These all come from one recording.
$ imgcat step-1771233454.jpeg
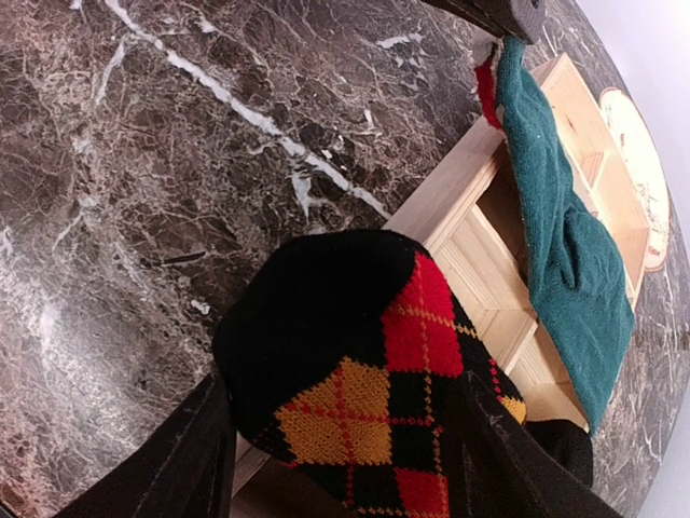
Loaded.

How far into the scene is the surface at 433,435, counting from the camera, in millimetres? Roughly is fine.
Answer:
99
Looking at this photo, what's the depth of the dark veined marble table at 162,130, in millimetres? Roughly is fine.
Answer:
138
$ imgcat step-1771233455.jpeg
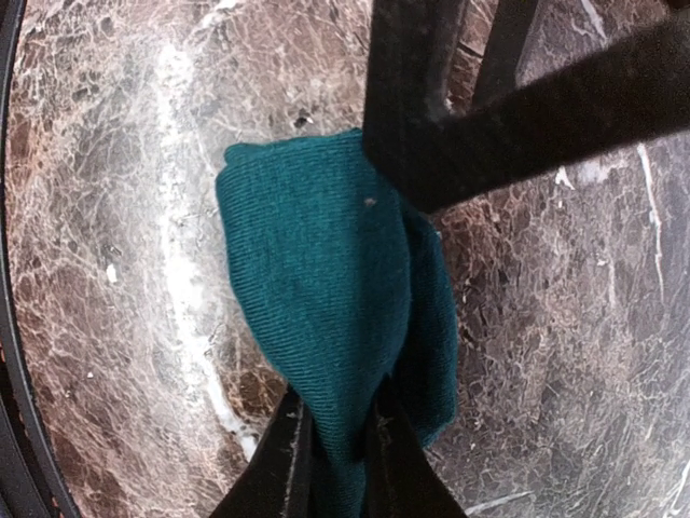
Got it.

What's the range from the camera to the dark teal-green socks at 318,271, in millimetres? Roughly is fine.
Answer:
64
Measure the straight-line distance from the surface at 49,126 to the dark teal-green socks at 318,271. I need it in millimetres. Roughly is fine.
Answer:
96
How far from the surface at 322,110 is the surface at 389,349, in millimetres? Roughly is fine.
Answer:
62
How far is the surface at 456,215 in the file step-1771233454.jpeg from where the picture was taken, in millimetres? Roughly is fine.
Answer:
127
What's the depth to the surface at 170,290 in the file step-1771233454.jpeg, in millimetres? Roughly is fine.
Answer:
136
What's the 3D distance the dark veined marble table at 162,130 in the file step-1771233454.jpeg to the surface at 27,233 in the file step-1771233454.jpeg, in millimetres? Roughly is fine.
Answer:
71
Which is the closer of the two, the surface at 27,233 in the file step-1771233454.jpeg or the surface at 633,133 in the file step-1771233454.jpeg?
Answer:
surface at 27,233 in the file step-1771233454.jpeg
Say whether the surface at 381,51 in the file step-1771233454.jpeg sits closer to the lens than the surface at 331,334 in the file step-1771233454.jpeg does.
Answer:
no
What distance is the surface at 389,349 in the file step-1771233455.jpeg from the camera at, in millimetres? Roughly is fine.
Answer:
71
